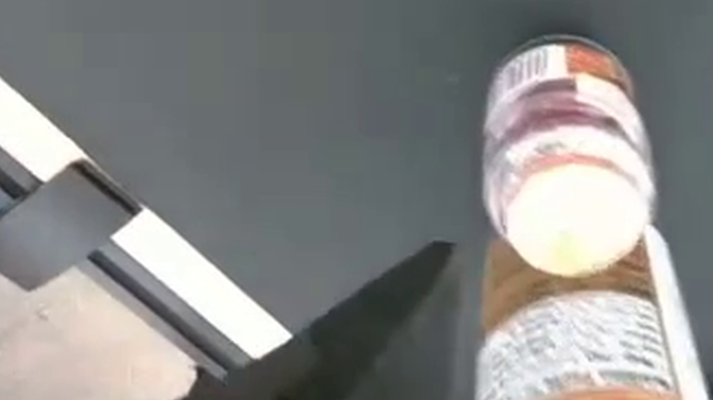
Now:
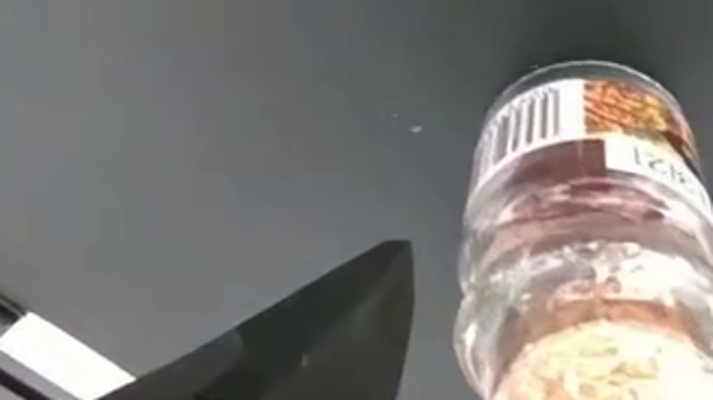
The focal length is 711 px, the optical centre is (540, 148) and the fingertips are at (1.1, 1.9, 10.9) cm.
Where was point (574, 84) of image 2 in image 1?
[557, 48]
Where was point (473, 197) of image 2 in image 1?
[490, 116]
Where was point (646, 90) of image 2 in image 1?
[602, 54]
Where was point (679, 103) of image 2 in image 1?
[623, 66]
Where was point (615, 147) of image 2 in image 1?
[583, 82]
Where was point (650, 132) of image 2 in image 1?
[605, 78]
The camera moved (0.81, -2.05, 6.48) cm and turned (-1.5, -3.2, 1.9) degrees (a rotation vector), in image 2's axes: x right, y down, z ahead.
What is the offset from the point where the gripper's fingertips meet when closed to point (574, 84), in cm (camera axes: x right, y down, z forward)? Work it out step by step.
In image 1: (557, 48)
Lens distortion: small
Without the rotation = (557, 48) rotated by (1.5, 3.2, -1.9) degrees = (593, 27)
Parallax in y = 27 - 84 = -57 px
Pixels from centre = 27 - 148 = -121 px
Depth = (focal length × move down - pixels from centre × move ahead) / parallax = (711 × (-2.05) - (-121) × 6.48) / (-57) = (-1457.55 - (-784.08)) / (-57) = -673.47 / (-57) = 11.8 cm
Right of the camera = (x - centre x) × depth / focal length = (574 - 540) × 11.8 / 711 = 0.6 cm
Down from the camera = (y - centre y) × depth / focal length = (84 - 148) × 11.8 / 711 = -1.1 cm
From the fingertips = (right, down, depth) - fingertips = (0.6, -1.1, 11.8) - (1.1, 1.9, 10.9) = (-0.5, -3.0, 0.9) cm
Would closing now pinch that exact spot? no
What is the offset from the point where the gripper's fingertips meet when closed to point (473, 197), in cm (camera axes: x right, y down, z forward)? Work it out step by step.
In image 1: (490, 116)
Lens distortion: small
Without the rotation = (490, 116) rotated by (1.5, 3.2, -1.9) degrees = (528, 98)
Parallax in y = 98 - 197 = -99 px
Pixels from centre = 98 - 148 = -50 px
Depth = (focal length × move down - pixels from centre × move ahead) / parallax = (711 × (-2.05) - (-50) × 6.48) / (-99) = (-1457.55 - (-324)) / (-99) = -1133.55 / (-99) = 11.4 cm
Right of the camera = (x - centre x) × depth / focal length = (473 - 540) × 11.4 / 711 = -1.1 cm
Down from the camera = (y - centre y) × depth / focal length = (197 - 148) × 11.4 / 711 = 0.8 cm
From the fingertips = (right, down, depth) - fingertips = (-1.1, 0.8, 11.4) - (1.1, 1.9, 10.9) = (-2.2, -1.1, 0.5) cm
Would closing now pinch that exact spot? maybe
